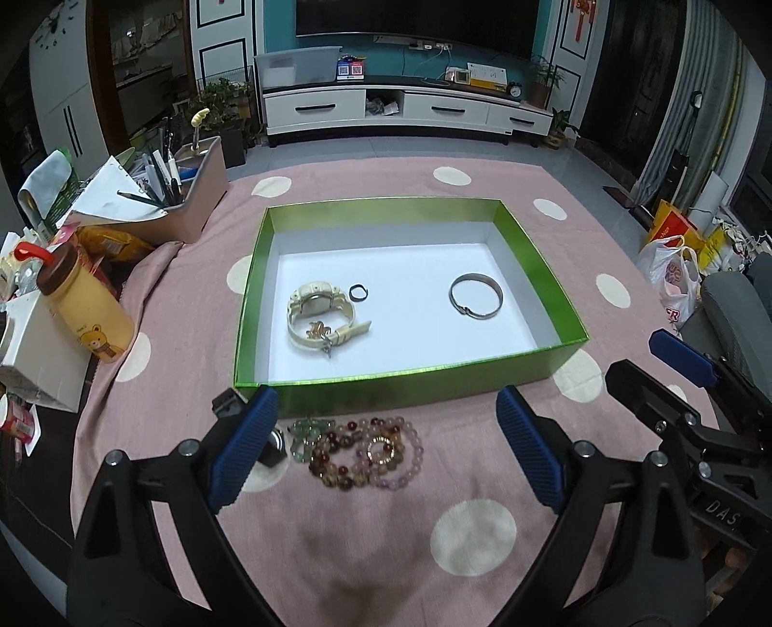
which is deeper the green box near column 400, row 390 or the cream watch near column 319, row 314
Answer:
the cream watch
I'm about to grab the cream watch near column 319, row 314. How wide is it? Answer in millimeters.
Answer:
65 mm
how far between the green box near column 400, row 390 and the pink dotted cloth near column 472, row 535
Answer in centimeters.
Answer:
13.7 cm
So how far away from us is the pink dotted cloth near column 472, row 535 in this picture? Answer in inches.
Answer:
6.8 in
